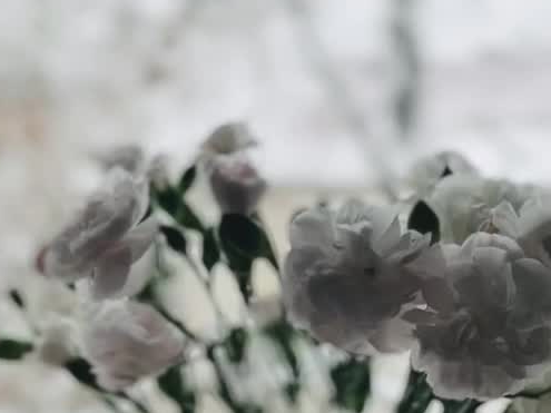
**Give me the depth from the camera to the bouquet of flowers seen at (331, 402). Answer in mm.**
1366 mm

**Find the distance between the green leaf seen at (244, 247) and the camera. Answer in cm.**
126.8 cm

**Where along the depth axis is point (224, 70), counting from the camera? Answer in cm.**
177.7 cm

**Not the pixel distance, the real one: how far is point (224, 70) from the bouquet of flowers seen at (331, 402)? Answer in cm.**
45.9 cm

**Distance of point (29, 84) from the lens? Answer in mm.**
1776 mm

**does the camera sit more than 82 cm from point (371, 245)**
Yes

